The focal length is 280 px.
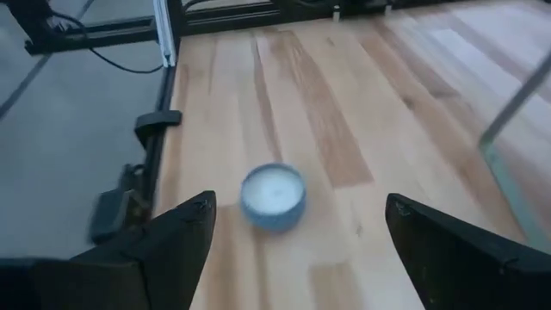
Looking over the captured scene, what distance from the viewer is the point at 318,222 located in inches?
10.39

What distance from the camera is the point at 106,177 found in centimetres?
137.8

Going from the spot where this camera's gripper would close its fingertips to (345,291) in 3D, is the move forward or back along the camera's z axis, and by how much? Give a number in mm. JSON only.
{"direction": "forward", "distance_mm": 114}

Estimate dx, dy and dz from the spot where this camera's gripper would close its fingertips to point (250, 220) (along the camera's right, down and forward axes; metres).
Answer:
(-0.035, 0.043, 0.156)

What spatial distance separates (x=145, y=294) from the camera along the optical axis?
0.06 m

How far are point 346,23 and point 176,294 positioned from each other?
57.2 cm

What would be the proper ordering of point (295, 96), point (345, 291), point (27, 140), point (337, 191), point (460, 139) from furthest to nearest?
point (27, 140) > point (295, 96) > point (460, 139) > point (337, 191) > point (345, 291)

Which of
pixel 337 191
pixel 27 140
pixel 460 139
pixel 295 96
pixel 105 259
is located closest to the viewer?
pixel 105 259

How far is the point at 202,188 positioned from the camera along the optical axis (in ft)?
0.97

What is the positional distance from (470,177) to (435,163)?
0.04m

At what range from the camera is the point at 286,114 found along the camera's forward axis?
0.37m

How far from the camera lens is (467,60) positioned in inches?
16.94

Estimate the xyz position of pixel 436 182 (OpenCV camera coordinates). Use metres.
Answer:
(0.166, 0.027, 0.287)

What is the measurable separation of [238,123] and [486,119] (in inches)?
12.28

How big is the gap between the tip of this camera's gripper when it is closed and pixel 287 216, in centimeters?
14.5

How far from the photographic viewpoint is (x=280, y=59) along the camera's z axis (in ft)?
1.52

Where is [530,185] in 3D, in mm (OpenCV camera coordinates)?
(256, 30, 277)

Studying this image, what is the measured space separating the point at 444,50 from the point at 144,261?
1.756 ft

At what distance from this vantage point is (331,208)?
0.895 feet

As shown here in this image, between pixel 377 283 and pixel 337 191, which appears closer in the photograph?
pixel 377 283

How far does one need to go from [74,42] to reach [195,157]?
41.9cm

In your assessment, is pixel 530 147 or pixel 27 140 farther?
pixel 27 140

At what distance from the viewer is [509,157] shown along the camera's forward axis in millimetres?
302

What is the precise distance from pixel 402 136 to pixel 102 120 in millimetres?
1805

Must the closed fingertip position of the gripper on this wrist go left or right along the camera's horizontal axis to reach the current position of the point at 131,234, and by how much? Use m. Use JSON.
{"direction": "left", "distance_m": 0.047}

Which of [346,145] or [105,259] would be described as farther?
[346,145]

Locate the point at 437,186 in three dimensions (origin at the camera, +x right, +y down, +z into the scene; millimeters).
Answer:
(165, 31, 283)
